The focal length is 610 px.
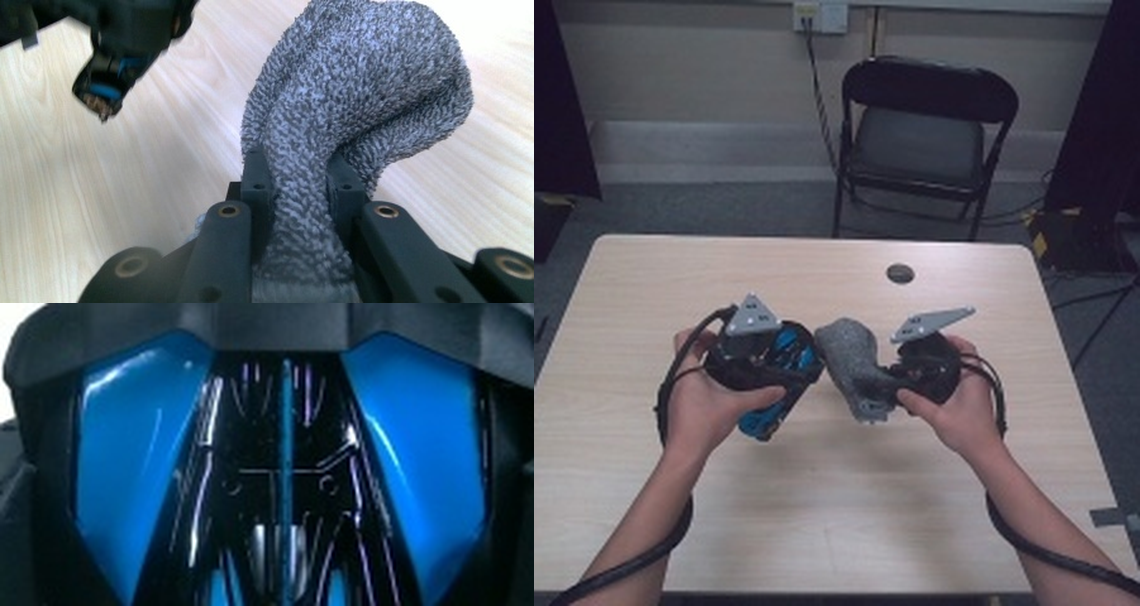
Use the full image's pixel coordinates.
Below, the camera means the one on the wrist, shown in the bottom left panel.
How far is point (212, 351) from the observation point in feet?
0.242

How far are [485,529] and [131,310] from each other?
2.00 inches

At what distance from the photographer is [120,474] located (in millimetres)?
76

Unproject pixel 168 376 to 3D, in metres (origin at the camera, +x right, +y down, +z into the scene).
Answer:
(-0.012, -0.010, 0.074)

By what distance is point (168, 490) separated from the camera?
7.6 centimetres

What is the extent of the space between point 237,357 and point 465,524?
3.4 cm

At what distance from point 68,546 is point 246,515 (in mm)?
23

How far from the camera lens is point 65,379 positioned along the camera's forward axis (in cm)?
7.3

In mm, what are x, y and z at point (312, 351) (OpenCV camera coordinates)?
(5, -13, 74)

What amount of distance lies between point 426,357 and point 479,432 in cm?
1.1

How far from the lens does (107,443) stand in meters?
0.076

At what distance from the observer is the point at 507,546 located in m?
0.081

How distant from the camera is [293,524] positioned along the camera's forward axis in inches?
2.99

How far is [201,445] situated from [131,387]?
0.011m

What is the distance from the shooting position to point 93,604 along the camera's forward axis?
0.249ft

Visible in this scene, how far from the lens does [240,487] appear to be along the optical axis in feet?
0.250

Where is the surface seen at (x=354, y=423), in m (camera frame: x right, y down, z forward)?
(0.010, -0.004, 0.074)
